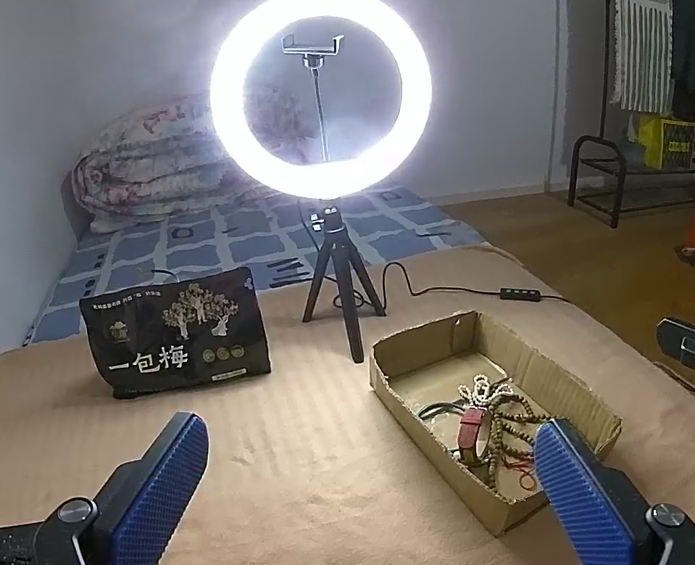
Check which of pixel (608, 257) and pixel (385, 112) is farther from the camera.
pixel (608, 257)
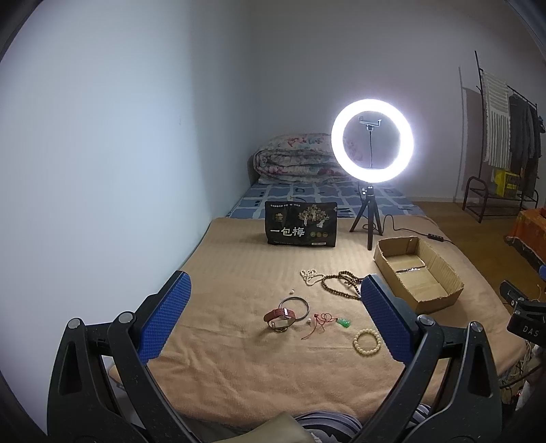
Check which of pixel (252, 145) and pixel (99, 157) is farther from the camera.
pixel (252, 145)
